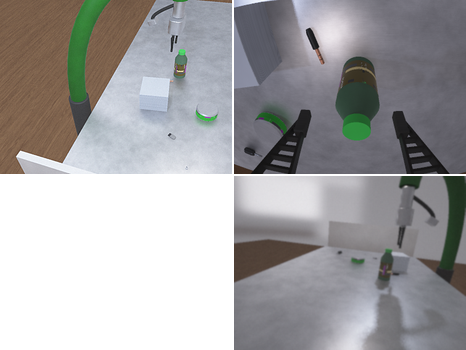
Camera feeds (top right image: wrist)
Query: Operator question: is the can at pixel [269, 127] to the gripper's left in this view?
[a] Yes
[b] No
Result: a
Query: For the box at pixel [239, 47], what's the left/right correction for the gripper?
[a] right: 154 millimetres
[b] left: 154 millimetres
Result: b
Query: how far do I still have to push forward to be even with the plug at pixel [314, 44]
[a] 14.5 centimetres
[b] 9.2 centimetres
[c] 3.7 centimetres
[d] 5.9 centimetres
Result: a
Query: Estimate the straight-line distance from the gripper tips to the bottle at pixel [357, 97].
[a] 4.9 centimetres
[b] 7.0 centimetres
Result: a
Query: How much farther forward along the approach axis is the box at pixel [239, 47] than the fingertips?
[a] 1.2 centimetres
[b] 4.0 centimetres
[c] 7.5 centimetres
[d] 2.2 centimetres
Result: c
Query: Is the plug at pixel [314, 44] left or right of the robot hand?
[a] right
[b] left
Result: b
